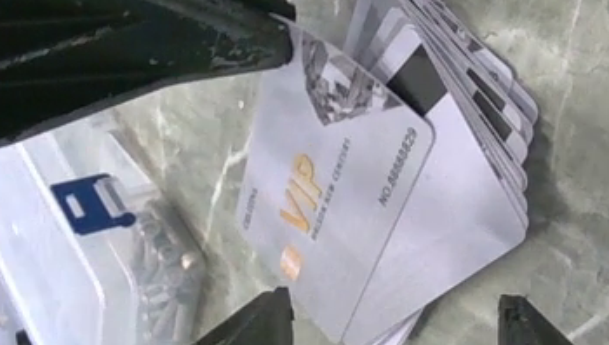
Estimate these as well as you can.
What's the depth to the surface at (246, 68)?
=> 0.191 m
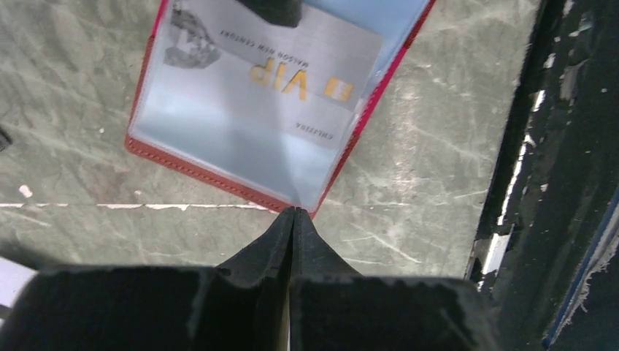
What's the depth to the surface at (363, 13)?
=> 0.134 m
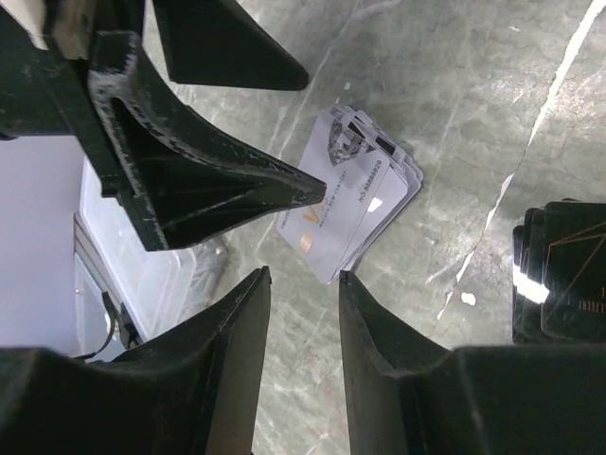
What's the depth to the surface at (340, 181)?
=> 0.223 m
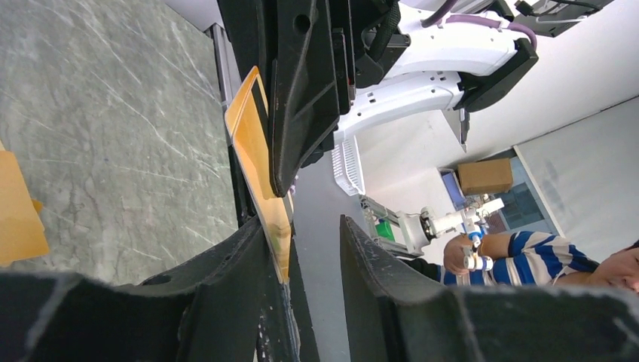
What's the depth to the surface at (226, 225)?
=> 0.425 m
